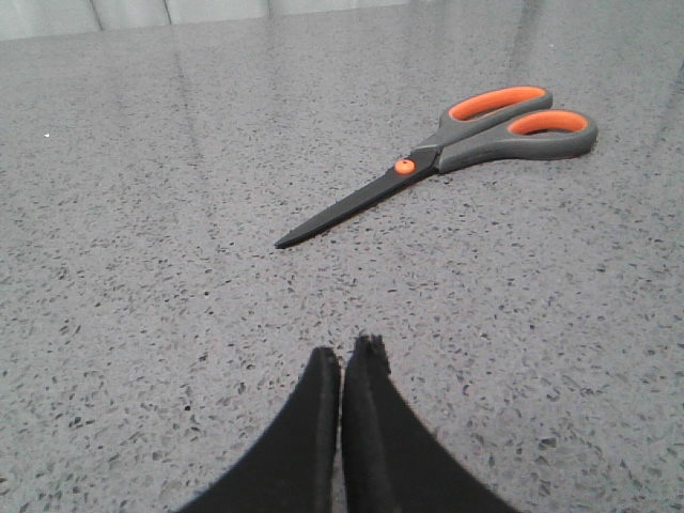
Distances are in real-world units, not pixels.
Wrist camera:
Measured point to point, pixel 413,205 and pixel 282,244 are 6.5 centimeters apart.
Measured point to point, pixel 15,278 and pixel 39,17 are 41.8 centimeters apart.
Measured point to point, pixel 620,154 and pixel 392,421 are 24.4 centimeters apart.
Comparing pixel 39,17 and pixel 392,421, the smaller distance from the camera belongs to pixel 392,421.
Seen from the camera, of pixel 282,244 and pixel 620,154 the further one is pixel 620,154.
